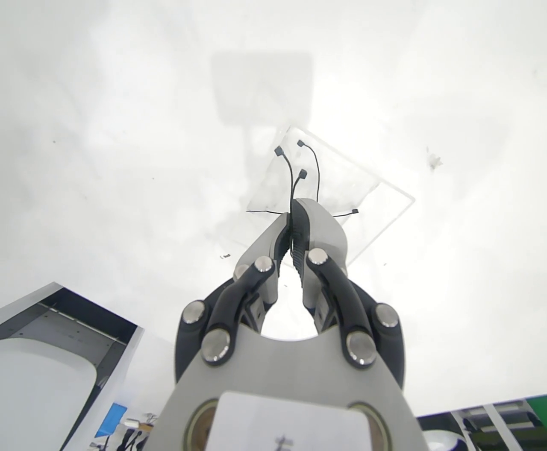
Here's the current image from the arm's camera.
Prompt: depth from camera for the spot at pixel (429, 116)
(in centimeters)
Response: Its depth is about 13.2 cm.

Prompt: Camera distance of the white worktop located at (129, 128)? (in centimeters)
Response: That's 14.5 cm.

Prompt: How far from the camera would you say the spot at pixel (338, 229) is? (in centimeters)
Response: Depth: 10.2 cm.

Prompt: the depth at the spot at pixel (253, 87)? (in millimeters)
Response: About 128 mm.

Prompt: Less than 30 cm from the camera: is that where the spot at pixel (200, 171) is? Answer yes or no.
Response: Yes

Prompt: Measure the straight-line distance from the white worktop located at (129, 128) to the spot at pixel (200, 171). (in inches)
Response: Looks like 2.3 in.

